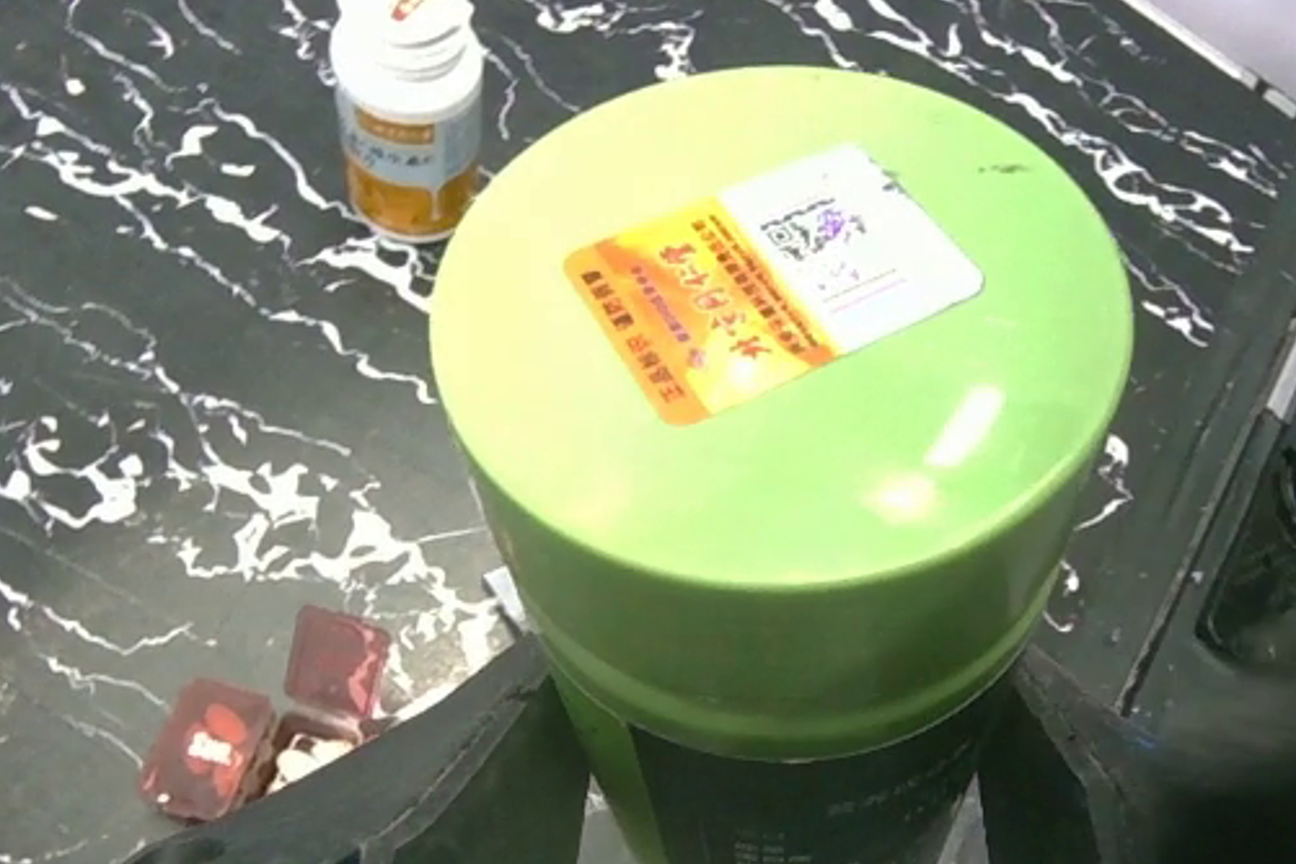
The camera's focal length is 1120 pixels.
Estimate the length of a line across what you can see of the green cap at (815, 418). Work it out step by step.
Physical size: about 5.4 cm
Opposite edges: (688, 79), (928, 721)
Size in the image = sqrt((928 - 688)^2 + (721 - 79)^2) = 685 px
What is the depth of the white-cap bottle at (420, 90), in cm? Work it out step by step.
Physical size: about 4.8 cm
Opposite edges: (334, 90), (482, 90)
Size in the image = 482 - 334 = 148 px
Depth = focal length * physical size / size in the image = 1120 * 4.8 / 148 = 36.3 cm
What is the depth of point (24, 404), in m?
0.379
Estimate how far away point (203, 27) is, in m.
0.453
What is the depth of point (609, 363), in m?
0.074
